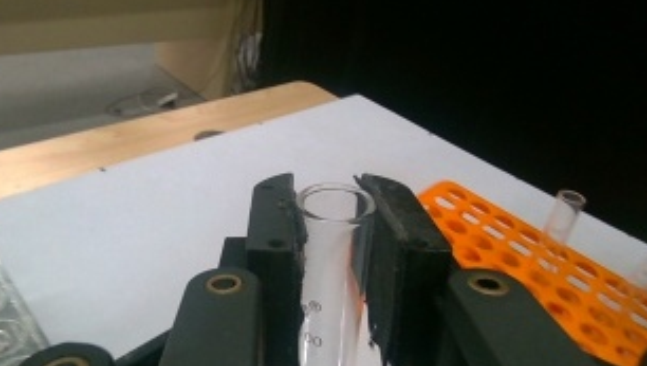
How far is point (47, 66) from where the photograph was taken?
2.03m

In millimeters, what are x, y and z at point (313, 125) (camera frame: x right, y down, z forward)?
(-13, -70, 570)

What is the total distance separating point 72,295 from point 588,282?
365 mm

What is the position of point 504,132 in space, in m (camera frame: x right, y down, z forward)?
(0.445, -0.124, 1.190)

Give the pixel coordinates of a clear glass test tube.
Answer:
(328, 314)

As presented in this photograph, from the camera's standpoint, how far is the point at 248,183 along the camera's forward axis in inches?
17.37

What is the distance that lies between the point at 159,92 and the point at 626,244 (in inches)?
76.64

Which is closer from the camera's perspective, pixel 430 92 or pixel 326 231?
pixel 326 231

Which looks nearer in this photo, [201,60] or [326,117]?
[326,117]

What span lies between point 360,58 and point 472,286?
1.45 meters

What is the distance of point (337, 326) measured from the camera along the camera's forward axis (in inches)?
3.74

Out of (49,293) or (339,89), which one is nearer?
(49,293)

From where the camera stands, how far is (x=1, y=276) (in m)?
0.20

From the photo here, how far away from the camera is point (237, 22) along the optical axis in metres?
1.83

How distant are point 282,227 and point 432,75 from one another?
4.216 ft

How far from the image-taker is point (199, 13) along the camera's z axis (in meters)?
1.75

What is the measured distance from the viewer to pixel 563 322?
0.31m

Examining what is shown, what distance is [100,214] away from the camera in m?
0.35
